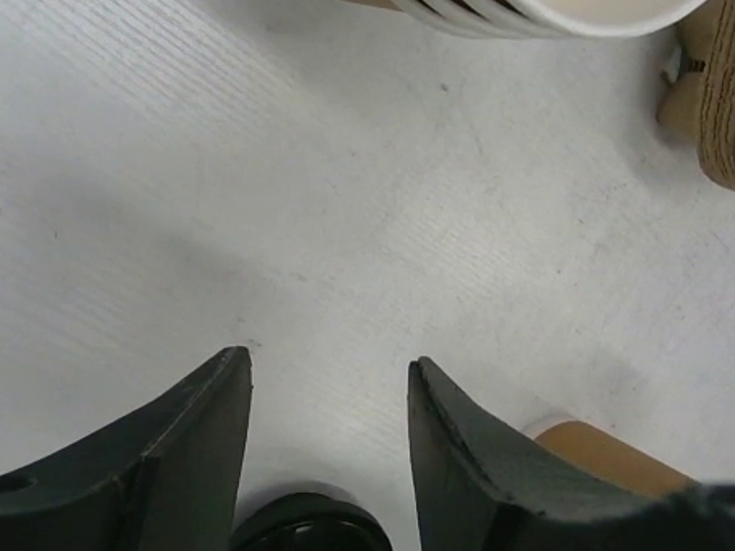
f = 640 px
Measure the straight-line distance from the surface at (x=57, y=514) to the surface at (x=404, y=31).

22.5 cm

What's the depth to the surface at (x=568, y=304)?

32.9 cm

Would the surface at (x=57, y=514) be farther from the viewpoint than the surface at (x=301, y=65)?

no

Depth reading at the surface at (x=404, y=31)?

24.5 cm

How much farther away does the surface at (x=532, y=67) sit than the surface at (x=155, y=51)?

6.5 cm

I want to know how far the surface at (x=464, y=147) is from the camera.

27.3 cm

